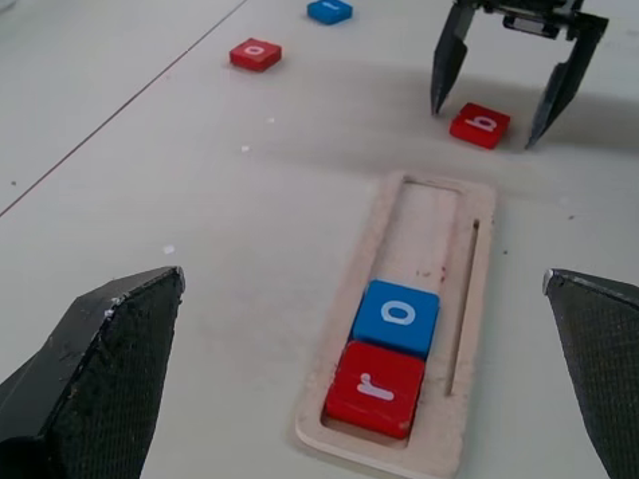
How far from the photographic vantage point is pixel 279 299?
22.2 centimetres

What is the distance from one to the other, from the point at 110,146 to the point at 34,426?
271 millimetres

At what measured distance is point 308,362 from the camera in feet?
0.656

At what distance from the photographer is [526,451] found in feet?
0.580

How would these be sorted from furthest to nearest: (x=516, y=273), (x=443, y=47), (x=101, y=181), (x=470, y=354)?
1. (x=443, y=47)
2. (x=101, y=181)
3. (x=516, y=273)
4. (x=470, y=354)

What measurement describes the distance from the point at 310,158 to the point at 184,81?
0.125m

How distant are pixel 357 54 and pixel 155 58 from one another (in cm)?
14.9

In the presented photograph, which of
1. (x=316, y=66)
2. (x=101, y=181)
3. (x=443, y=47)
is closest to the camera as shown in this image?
(x=101, y=181)

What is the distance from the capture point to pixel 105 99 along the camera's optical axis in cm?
34.0

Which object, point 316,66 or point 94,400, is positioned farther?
point 316,66

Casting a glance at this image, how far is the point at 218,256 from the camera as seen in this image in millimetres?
240

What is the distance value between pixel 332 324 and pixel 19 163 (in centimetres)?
20.2

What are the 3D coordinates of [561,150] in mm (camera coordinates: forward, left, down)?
(313, -144, -52)

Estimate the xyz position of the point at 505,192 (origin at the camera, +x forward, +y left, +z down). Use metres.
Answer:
(0.281, -0.099, -0.025)

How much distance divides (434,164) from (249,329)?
150mm

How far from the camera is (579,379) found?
9.0cm

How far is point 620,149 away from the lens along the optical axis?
316mm

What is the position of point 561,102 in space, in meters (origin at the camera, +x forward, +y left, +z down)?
(0.302, -0.138, -0.078)

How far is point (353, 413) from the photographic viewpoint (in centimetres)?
17.9

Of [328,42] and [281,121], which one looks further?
[328,42]

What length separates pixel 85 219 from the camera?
25.7cm

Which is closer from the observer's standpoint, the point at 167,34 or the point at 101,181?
the point at 101,181

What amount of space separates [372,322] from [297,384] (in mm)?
38
